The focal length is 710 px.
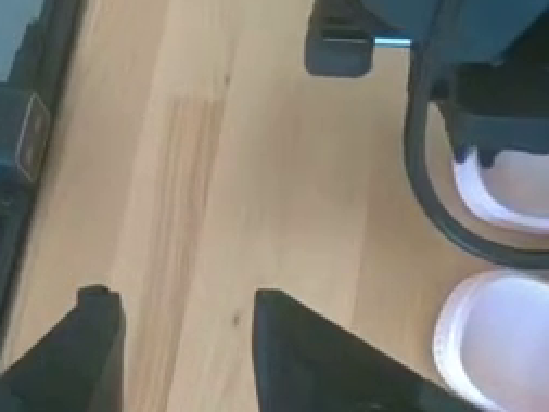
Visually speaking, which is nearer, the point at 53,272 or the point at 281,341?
the point at 281,341

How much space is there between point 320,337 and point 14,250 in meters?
0.326

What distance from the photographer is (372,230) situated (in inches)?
16.92

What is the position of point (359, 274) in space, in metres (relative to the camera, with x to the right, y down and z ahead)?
(0.046, 0.039, 0.423)

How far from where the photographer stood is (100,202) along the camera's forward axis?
39.9 centimetres

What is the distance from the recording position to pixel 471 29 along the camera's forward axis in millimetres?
264

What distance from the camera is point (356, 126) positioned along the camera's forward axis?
44.2cm

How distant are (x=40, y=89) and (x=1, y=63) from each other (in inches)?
35.08

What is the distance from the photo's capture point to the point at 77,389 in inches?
2.72

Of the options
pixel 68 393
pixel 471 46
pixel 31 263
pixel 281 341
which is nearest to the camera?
pixel 68 393

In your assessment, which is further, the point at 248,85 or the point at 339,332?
the point at 248,85

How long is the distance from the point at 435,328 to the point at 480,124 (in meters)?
0.161

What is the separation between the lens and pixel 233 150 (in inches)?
16.64

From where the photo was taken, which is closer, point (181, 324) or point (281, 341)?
point (281, 341)

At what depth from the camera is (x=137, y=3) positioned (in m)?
0.430

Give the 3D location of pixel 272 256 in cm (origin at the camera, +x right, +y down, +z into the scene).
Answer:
(-0.3, 2.9, 41.4)

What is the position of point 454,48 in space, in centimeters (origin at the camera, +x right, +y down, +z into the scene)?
(6.2, -5.7, 27.2)

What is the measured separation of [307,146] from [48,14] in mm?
175

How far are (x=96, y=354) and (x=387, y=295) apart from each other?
35.6 centimetres

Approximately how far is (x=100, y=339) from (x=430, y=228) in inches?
14.61

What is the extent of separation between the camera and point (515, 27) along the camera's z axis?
25.7 centimetres

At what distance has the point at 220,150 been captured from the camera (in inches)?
16.57

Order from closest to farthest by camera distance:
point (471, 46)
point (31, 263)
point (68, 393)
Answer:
point (68, 393)
point (471, 46)
point (31, 263)
